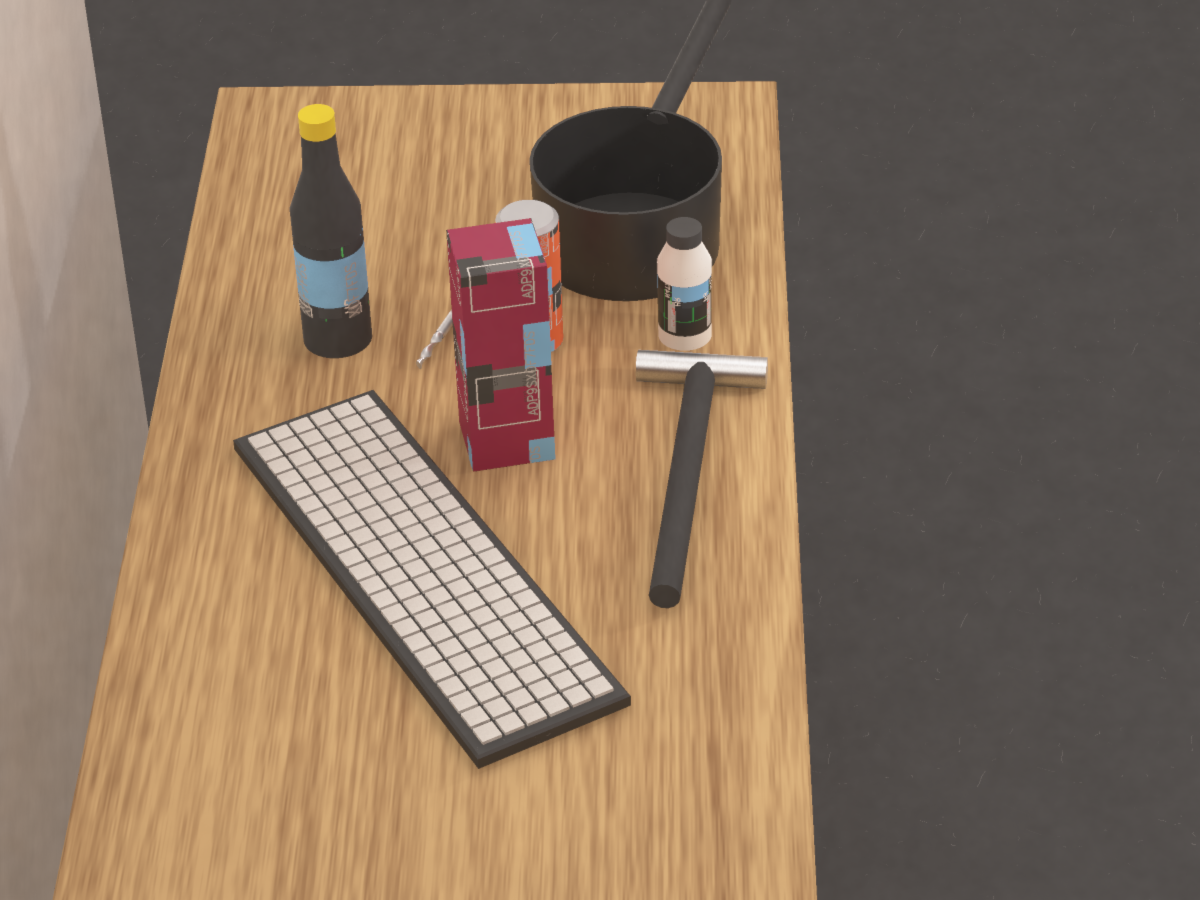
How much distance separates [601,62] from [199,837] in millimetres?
2372

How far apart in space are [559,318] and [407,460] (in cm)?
20.9

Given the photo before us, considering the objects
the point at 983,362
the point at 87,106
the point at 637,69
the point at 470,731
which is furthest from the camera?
the point at 637,69

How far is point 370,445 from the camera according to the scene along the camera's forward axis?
2.555 m

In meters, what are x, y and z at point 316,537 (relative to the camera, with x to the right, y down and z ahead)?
(-0.226, 0.070, 2.472)

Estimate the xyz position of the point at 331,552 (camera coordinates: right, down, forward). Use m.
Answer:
(-0.213, 0.081, 2.458)

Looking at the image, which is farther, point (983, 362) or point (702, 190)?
point (983, 362)

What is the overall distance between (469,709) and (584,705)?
0.086 metres

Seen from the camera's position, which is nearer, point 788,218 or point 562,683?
point 562,683

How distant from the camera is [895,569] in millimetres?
3585

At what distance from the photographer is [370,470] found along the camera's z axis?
8.302 feet

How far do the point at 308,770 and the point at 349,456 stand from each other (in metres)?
0.344

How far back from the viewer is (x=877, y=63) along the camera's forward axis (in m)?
4.422

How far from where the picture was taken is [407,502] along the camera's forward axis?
2.498 metres

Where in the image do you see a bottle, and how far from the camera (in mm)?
[328,244], 2599 mm

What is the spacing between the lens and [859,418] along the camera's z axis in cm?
380.1

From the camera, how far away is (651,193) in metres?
2.848

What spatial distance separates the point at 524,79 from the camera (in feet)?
14.474
